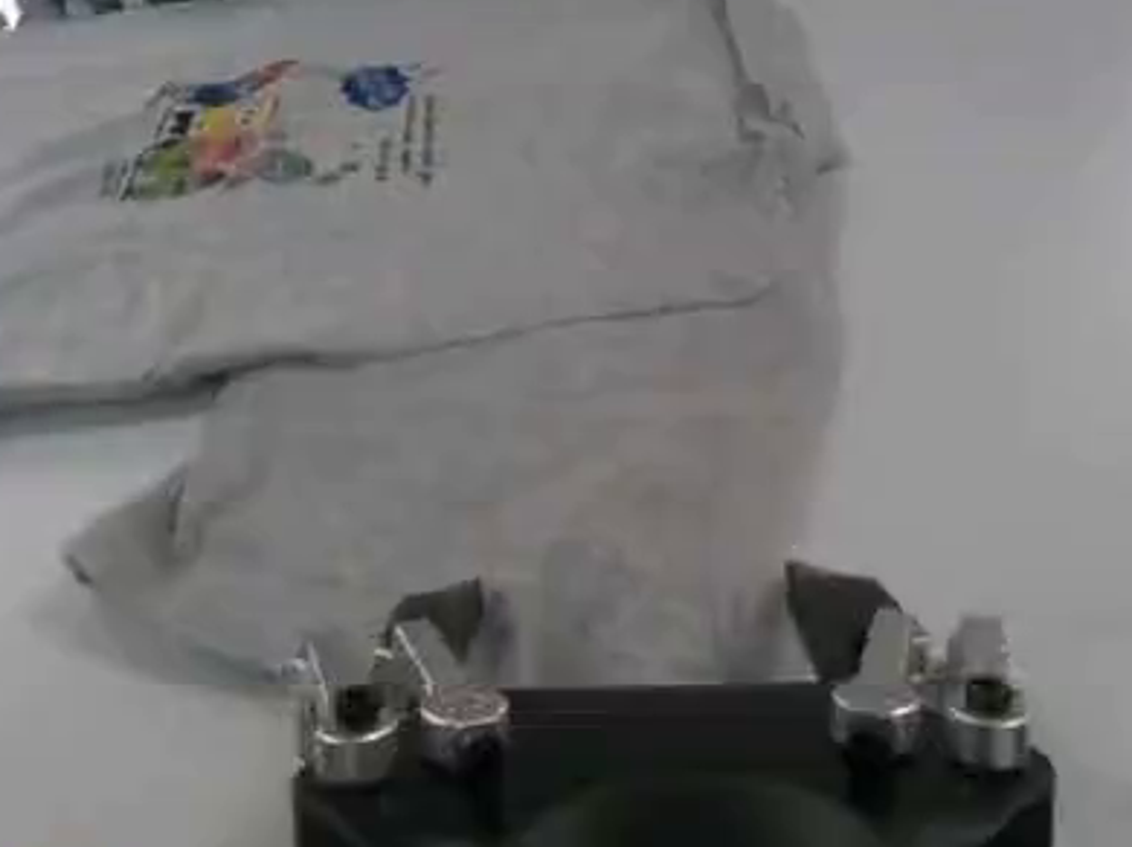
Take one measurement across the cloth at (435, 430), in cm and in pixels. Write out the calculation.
Actual size ≈ 18.2 cm
Edge pixels: (204, 430), (819, 430)
Apparent size = 819 − 204 = 615 px
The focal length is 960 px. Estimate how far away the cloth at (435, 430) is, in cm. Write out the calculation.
Depth = focal length × actual size ÷ apparent size = 960 × 18.2 ÷ 615 = 28.4 cm
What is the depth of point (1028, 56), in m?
0.47
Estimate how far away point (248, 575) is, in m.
0.25
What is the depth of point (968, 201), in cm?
36.7
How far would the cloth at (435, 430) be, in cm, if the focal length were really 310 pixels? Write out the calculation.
Depth = focal length × actual size ÷ apparent size = 310 × 18.2 ÷ 615 = 9.2 cm
